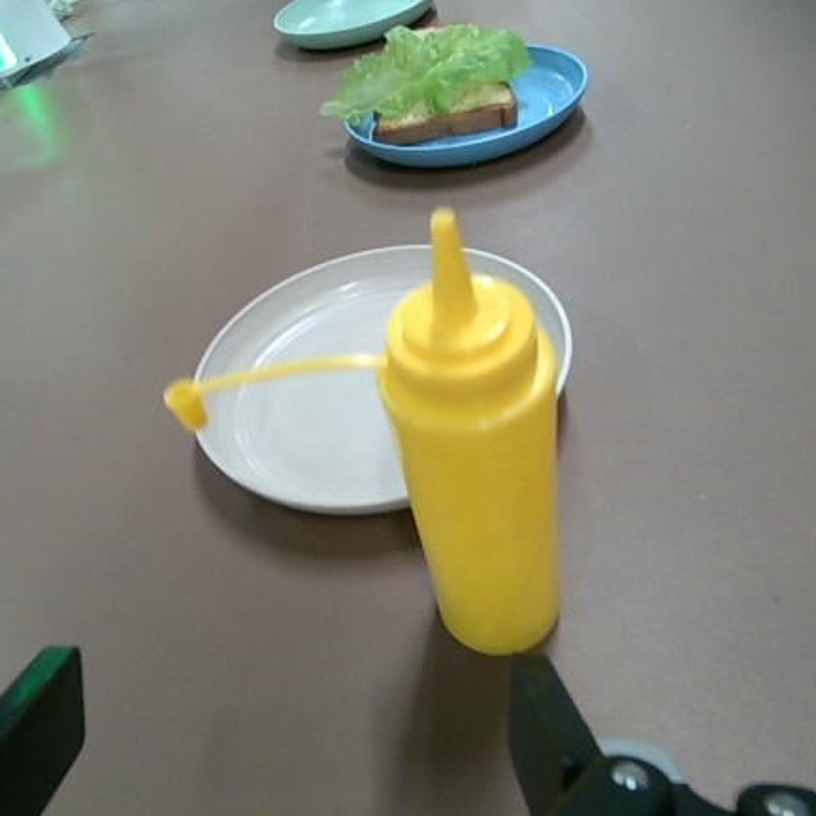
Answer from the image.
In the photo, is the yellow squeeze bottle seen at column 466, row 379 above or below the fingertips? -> Above.
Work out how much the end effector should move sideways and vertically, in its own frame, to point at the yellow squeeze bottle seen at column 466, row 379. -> Right by 38 millimetres, then up by 64 millimetres.
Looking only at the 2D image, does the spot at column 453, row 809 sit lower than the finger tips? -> Yes.
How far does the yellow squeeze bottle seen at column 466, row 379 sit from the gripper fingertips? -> 76 millimetres.
